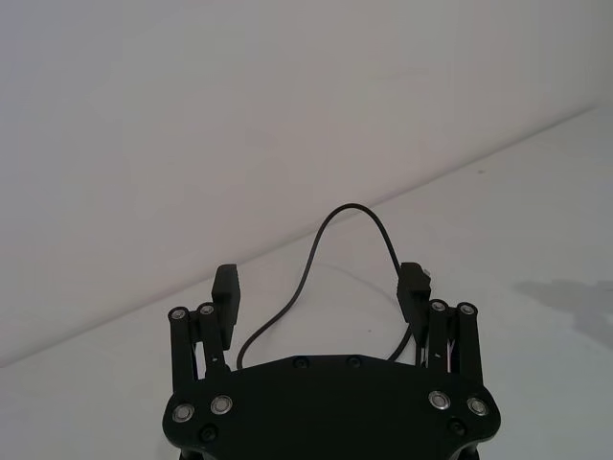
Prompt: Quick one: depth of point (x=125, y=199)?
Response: Approximately 38.1 cm

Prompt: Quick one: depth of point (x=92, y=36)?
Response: Approximately 32.0 cm

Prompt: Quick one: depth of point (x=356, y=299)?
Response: Approximately 39.7 cm

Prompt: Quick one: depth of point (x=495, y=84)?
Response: Approximately 56.2 cm

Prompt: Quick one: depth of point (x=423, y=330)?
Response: Approximately 14.8 cm

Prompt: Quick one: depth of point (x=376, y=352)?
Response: Approximately 33.6 cm

